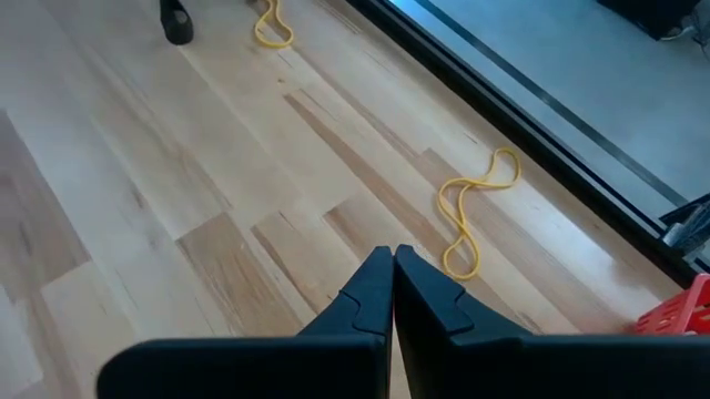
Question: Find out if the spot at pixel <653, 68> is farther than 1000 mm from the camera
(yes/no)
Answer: Yes.

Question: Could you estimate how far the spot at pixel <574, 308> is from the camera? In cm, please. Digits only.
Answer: 26

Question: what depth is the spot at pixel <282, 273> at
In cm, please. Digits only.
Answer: 24

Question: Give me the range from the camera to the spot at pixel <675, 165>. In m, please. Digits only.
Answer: 1.60

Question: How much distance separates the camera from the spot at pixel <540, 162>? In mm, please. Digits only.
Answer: 318

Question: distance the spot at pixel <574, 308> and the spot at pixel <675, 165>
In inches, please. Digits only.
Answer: 73

